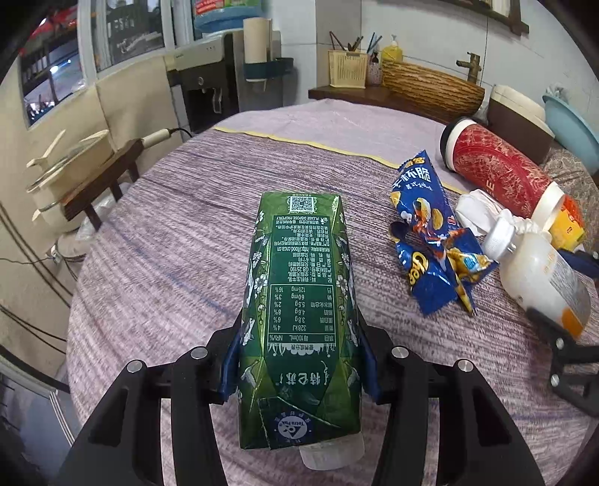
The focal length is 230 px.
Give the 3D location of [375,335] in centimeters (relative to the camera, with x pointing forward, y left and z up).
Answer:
(8.6, -3.1, -3.5)

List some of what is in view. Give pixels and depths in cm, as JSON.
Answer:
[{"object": "green milk carton", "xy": [299, 299], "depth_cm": 8.5}, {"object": "purple striped tablecloth", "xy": [168, 242], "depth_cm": 19.0}, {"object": "woven basket", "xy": [430, 85], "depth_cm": 45.8}]

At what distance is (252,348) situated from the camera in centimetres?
7.7

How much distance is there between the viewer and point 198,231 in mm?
196

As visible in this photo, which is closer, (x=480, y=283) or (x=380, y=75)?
(x=480, y=283)

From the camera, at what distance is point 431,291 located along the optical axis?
133 millimetres

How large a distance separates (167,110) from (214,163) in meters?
0.770

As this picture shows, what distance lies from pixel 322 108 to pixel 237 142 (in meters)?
0.210

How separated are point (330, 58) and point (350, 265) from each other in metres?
0.896

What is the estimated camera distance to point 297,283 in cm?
8.8

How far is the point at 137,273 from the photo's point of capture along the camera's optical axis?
0.168 m

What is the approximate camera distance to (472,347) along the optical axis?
121 mm

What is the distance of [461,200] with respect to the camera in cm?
18.7

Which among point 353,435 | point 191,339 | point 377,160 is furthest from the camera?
point 377,160

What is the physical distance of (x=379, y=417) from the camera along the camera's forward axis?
102mm

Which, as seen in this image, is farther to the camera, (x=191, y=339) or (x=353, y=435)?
(x=191, y=339)

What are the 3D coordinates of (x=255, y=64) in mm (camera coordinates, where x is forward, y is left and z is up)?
(536, 143, 589)

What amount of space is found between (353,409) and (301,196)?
99 millimetres
